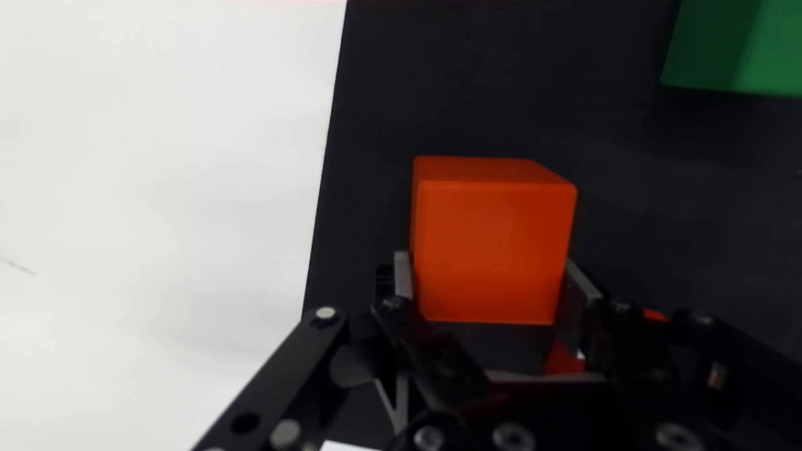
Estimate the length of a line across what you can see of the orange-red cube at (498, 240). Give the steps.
Real size: about 5.3 cm
Edge pixels: (411, 237), (568, 244)
Apparent size = sqrt((568 - 411)^2 + (244 - 237)^2) = 157 px
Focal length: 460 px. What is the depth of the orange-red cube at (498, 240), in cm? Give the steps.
Distance = focal length * real size / apparent size = 460 * 5.3 / 157 = 15.5 cm
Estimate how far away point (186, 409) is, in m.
0.306
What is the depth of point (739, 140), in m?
0.221
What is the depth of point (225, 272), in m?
0.264
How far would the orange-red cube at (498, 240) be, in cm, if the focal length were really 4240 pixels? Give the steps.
Distance = focal length * real size / apparent size = 4240 * 5.3 / 157 = 143.1 cm
